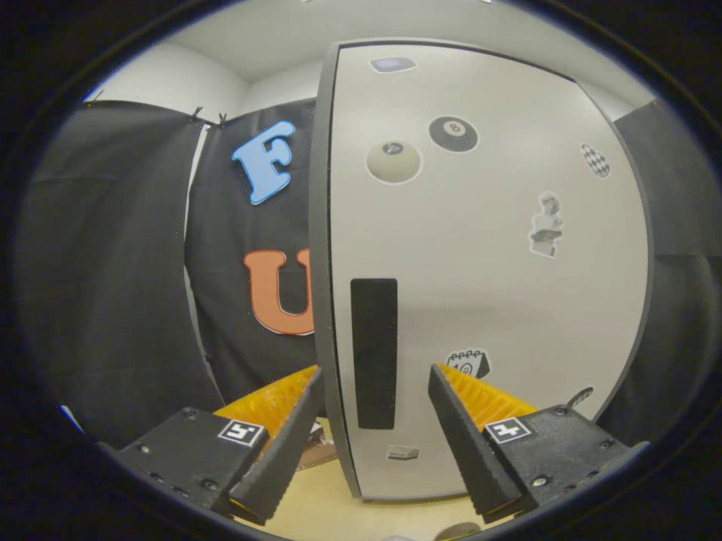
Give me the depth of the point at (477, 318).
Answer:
17.3 cm
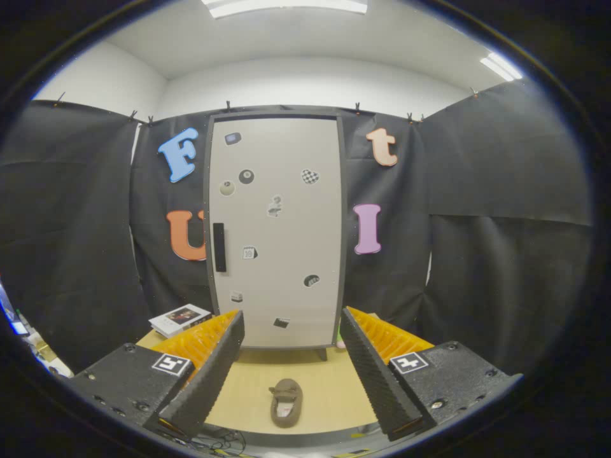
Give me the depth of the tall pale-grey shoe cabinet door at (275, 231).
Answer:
52.4 cm
